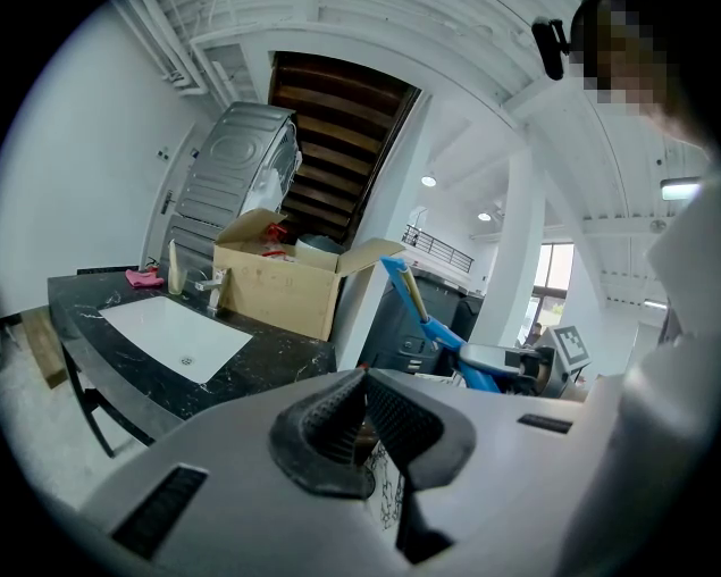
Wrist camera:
Q: Looking at this photo, is the spot at x=384, y=332 or the spot at x=254, y=180 farther from where the picture was taken?
A: The spot at x=384, y=332.
Q: which is deeper the spot at x=412, y=353 or the spot at x=270, y=346
A: The spot at x=412, y=353.
Q: Depth check: which is nearer the camera, the spot at x=379, y=398 or the spot at x=501, y=165?
A: The spot at x=379, y=398.
